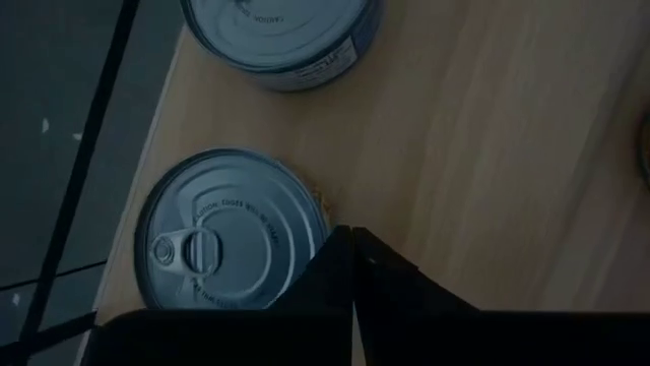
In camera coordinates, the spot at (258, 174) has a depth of five inches.
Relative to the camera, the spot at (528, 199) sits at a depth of five inches.
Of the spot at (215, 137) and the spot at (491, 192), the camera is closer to the spot at (491, 192).
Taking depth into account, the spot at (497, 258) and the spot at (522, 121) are two inches apart.
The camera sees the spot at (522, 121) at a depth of five inches.
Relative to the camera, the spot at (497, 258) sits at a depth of five inches.
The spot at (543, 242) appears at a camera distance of five inches.
